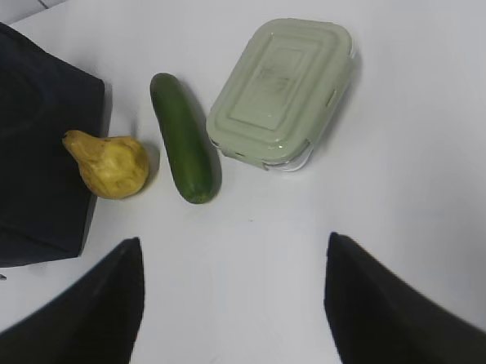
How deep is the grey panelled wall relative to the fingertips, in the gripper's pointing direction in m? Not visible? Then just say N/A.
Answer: N/A
